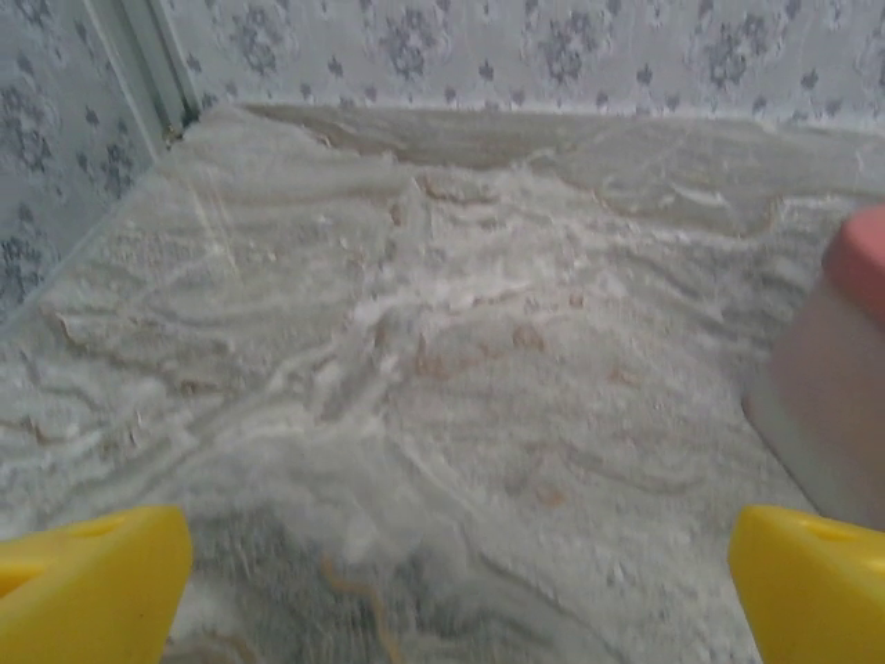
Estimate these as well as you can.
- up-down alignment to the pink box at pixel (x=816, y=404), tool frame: Down by 0.9 in.
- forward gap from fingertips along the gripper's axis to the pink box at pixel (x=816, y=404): 3.1 in.
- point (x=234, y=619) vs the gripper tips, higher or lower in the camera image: Lower.
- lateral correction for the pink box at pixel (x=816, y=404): Right.
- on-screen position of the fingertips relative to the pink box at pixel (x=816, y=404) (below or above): Below.
